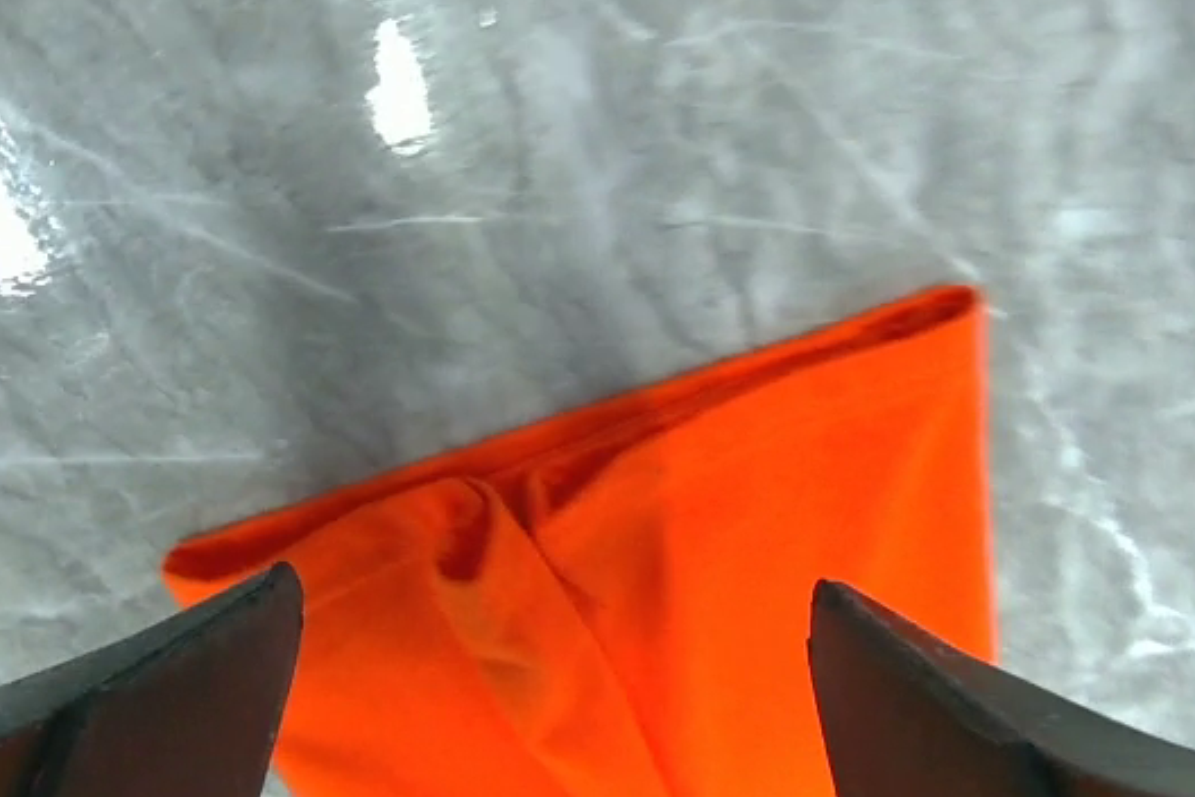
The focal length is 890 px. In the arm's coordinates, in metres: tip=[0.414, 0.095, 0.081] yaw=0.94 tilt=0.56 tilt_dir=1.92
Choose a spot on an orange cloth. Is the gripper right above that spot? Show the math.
Orange cloth: pixel (553, 757)
Spot straight below the gripper: (470, 455)
Offset right in the picture ~ 0.020 m
Offset up in the picture ~ -0.095 m
Picture right, in the arm's axes = (cos(yaw), sin(yaw)) = (cos(0.94), sin(0.94)) = (0.590, 0.808)
Picture up, in the arm's axes = (-sin(yaw), cos(yaw)) = (-0.808, 0.590)
Move = offset right * picture right + offset up * picture up = 0.020 * (0.590, 0.808) + (-0.095) * (-0.808, 0.590) = (0.089, -0.040) m
New position = tip + move = (0.414, 0.095) + (0.089, -0.040) = (0.503, 0.055) m
Distance to move = sqrt(0.089**2 + (-0.040)**2) = 0.098 m
Lined up (within 0.02 m)? 0.098 >= 0.02, so no
